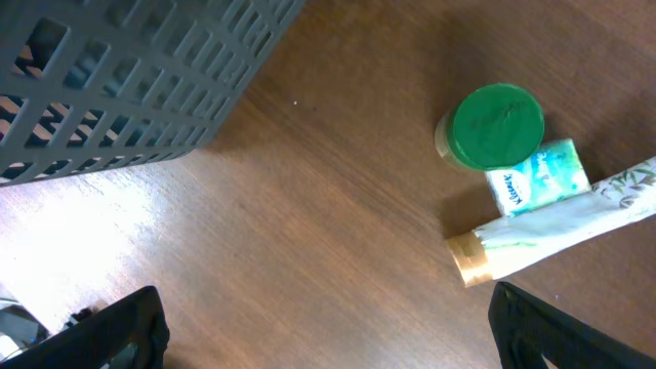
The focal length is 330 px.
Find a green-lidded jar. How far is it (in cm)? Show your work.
Pixel: (490, 132)
Edge pixels: (464, 99), (518, 162)
Size in pixels = √((518 − 464)² + (162 − 99)²) = 83 px
Actual size ≈ 6.3 cm
Depth = focal length × actual size ÷ size in pixels = 330 × 6.3 ÷ 83 = 25.0 cm
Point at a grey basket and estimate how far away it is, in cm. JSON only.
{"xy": [128, 71], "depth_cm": 18.1}
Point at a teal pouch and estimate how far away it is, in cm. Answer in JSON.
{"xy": [545, 179], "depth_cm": 29.7}
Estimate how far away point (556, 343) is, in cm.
6.9
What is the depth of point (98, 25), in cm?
14.4
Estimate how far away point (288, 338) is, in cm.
37.1
